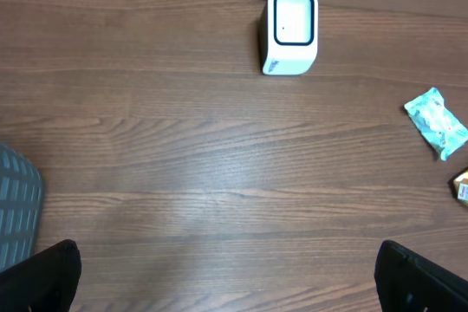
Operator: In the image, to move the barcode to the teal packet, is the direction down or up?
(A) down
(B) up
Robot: B
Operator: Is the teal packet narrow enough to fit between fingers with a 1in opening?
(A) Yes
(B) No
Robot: B
